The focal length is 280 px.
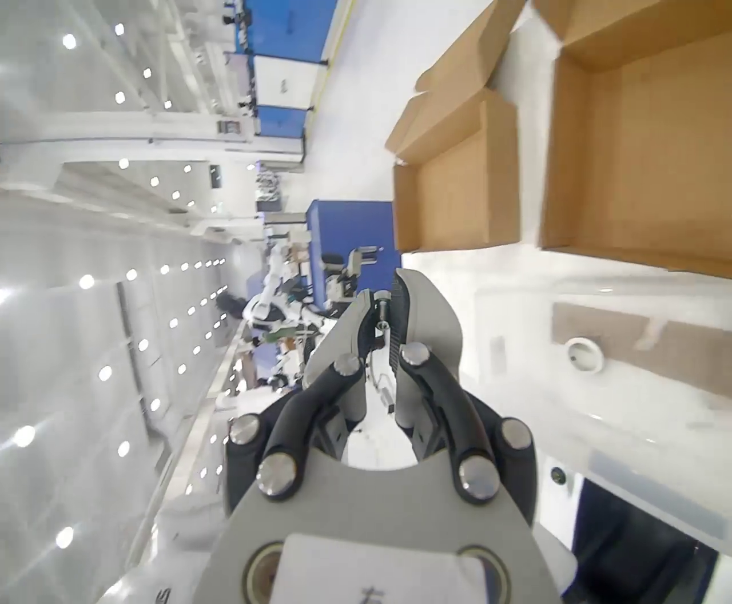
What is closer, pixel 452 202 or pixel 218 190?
pixel 452 202

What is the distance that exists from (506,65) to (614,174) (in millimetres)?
264

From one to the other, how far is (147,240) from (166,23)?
11.454 feet

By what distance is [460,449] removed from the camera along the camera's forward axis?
0.063 meters

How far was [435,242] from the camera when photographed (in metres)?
0.645

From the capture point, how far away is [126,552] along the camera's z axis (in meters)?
3.224

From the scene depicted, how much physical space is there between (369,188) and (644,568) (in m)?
2.972

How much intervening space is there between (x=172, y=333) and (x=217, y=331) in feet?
5.114

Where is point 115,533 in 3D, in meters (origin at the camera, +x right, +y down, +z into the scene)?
(-3.591, 3.296, 3.144)

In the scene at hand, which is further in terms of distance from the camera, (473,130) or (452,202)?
(452,202)

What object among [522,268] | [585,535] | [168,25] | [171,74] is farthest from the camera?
[171,74]

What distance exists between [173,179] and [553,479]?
7307 millimetres

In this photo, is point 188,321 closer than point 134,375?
No

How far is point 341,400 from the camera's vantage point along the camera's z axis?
0.267 feet

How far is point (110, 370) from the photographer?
12.143ft

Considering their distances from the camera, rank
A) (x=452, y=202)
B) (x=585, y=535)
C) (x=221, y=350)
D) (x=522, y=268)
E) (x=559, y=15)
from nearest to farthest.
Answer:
(x=559, y=15), (x=522, y=268), (x=452, y=202), (x=585, y=535), (x=221, y=350)

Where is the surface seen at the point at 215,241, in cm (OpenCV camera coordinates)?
(-395.0, -118.6, 647.2)

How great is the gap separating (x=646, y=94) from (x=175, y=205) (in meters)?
7.171

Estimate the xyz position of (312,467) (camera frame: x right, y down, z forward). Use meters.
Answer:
(-0.015, 0.040, 0.061)

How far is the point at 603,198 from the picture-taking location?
1.045ft

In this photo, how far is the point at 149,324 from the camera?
15.362 feet

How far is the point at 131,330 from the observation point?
13.955 feet

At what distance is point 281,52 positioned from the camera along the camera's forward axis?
3647mm
